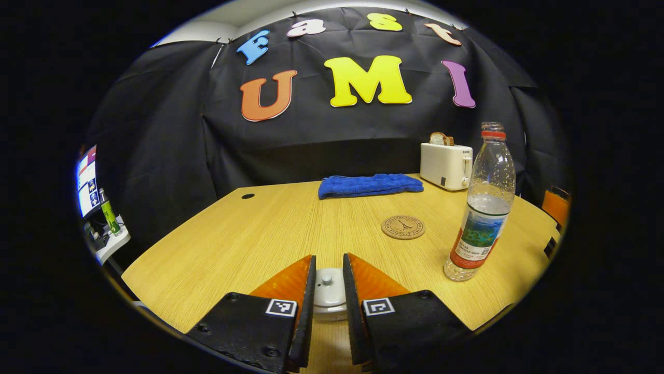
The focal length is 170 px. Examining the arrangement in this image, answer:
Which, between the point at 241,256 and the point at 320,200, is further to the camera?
the point at 320,200

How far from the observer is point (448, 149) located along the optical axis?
390 millimetres

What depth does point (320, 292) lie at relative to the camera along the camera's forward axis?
103 mm

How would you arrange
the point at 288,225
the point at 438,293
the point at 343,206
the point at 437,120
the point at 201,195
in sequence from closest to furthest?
the point at 438,293
the point at 288,225
the point at 343,206
the point at 437,120
the point at 201,195

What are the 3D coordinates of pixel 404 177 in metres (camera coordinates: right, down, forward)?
(0.256, -0.051, 0.534)

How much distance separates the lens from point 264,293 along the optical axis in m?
0.080

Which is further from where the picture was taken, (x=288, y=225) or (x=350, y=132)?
(x=350, y=132)

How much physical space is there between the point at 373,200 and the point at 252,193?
0.488 metres

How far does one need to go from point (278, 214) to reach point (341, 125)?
1.505 feet

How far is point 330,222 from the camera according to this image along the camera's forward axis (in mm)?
364

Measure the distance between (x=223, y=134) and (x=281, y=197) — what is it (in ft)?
1.791

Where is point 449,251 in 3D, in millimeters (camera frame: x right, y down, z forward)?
(193, 113, 202)

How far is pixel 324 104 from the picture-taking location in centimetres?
61.6

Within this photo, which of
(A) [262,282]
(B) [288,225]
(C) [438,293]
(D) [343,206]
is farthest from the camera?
(D) [343,206]

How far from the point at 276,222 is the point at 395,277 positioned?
0.294 metres

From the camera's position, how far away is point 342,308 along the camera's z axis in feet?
0.291

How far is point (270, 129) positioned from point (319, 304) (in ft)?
2.488

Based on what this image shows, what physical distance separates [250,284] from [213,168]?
0.826 meters

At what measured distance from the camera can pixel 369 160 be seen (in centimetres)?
65.7

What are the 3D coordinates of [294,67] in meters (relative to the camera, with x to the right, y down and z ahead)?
(-0.178, -0.692, 0.586)

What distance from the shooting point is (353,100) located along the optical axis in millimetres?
589

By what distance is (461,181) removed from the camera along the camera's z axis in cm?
39.7

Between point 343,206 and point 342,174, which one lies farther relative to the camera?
point 342,174
